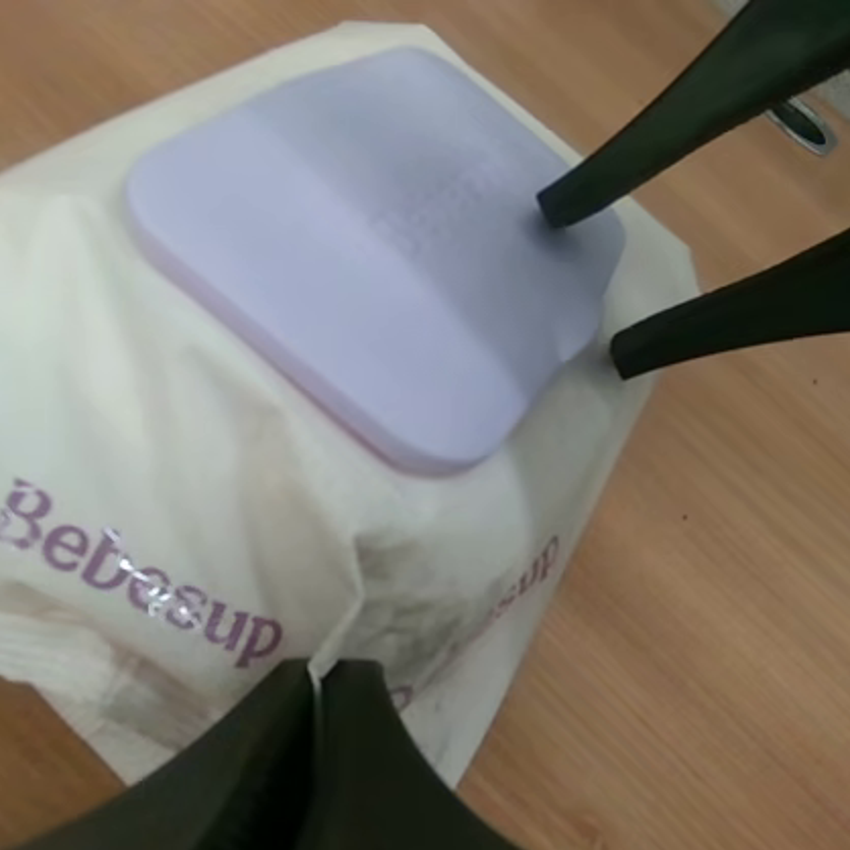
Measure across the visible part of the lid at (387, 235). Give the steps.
Real size ≈ 7.7 cm
Opposite edges: (235, 105), (552, 377)
Size in the image = √((552 − 235)² + (377 − 105)²) = 418 px
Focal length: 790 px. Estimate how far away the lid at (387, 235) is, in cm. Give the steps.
Distance = focal length × real size ÷ size in the image = 790 × 7.7 ÷ 418 = 14.6 cm
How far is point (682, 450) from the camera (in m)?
0.28
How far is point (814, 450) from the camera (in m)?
0.32
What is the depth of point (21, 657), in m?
0.13
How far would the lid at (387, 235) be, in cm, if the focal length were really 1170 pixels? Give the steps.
Distance = focal length × real size ÷ size in the image = 1170 × 7.7 ÷ 418 = 21.6 cm
